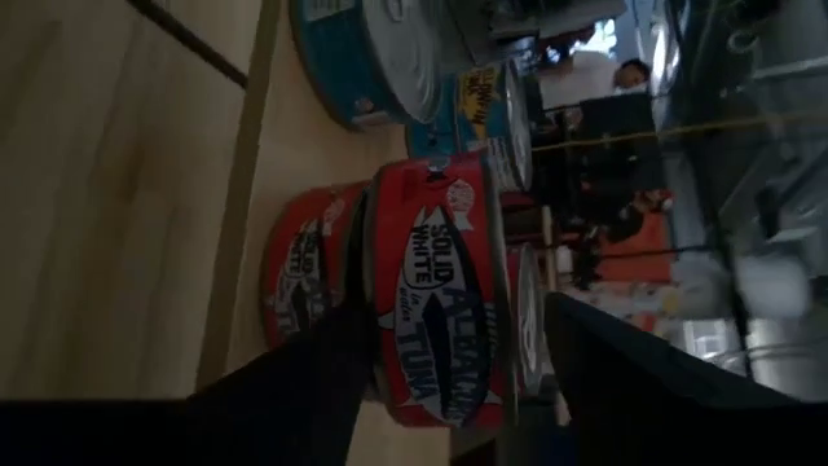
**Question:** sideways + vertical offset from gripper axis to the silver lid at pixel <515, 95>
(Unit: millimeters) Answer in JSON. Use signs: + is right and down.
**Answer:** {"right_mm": 51, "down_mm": -46}

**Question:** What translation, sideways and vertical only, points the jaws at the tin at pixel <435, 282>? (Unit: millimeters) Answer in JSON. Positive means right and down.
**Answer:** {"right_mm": -6, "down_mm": -7}

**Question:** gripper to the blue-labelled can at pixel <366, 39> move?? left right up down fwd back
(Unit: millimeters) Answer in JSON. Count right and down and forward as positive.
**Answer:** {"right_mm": -29, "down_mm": -69, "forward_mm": 78}

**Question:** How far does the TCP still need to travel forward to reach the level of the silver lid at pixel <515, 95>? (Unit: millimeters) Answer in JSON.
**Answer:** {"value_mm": 177}

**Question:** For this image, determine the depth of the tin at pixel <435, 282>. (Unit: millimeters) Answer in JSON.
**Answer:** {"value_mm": 106}

